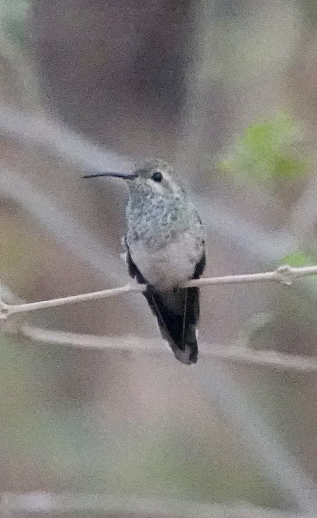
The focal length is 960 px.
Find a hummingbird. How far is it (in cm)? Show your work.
Pixel: (165, 251)
Edges: (146, 160), (188, 364)
Size in pixels = sqrt((188 - 146)^2 + (364 - 160)^2) = 208 px
Actual size: about 8.0 cm
Depth = focal length * actual size / size in pixels = 960 * 8.0 / 208 = 36.9 cm
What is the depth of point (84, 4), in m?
0.42
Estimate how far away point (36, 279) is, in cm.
43.4
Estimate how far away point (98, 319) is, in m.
0.44
